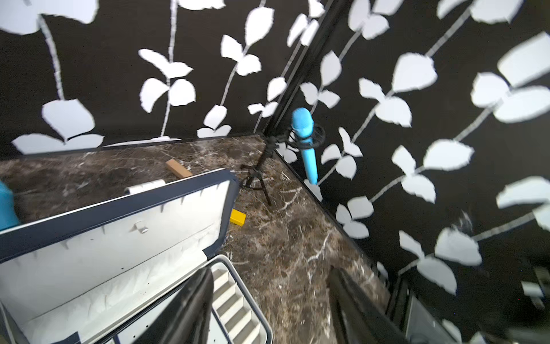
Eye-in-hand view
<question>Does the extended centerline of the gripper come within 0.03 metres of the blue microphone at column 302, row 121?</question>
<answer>no</answer>
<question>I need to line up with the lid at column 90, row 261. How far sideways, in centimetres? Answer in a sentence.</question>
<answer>The lateral shift required before the jaws line up with the lid at column 90, row 261 is 18.9 centimetres left.</answer>
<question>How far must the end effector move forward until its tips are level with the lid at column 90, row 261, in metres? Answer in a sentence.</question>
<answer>Looking down the gripper's axis, the fingertips are behind the lid at column 90, row 261 by 0.076 metres.</answer>
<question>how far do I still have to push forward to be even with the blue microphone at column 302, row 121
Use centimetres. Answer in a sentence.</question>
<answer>Depth-wise, along the approach, the blue microphone at column 302, row 121 lies in front of the fingers by 36.3 centimetres.</answer>
